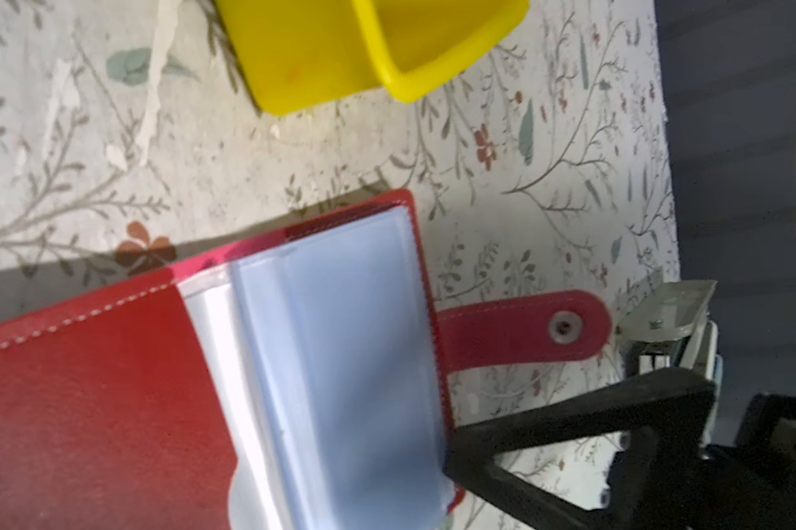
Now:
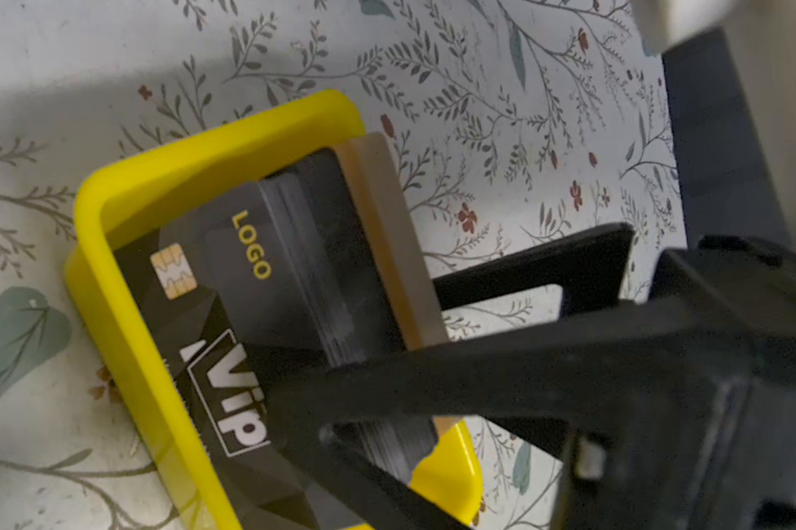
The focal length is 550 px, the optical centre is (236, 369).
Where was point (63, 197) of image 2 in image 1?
out of view
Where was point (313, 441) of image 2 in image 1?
moved
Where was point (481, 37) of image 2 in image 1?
out of view
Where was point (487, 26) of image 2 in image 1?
out of view
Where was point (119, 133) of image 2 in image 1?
out of view
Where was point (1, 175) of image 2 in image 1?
out of view
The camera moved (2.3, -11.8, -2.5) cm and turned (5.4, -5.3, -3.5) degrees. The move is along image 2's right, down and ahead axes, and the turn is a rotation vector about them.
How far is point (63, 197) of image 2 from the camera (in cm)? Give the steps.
Same point in image 1: out of view, so can't triangulate
Depth ≈ 14.6 cm
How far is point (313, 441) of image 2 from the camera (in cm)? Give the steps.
Same point in image 1: it moved, so can't triangulate
Depth ≈ 12.3 cm
